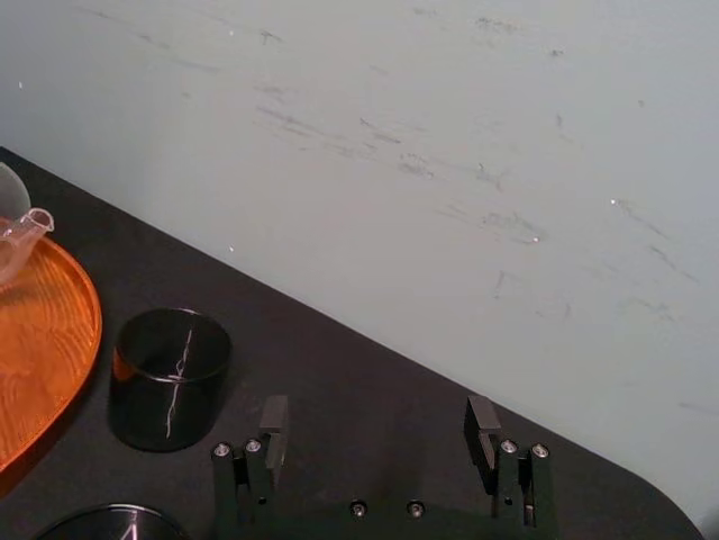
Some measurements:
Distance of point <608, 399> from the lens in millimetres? Approx. 391mm.
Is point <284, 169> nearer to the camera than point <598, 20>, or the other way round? Point <598, 20>.
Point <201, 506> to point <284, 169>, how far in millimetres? Approx. 286mm.
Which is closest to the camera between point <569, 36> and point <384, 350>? Point <569, 36>.
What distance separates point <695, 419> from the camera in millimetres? Approx. 373mm.
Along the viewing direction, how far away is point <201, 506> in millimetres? Approx. 239mm.
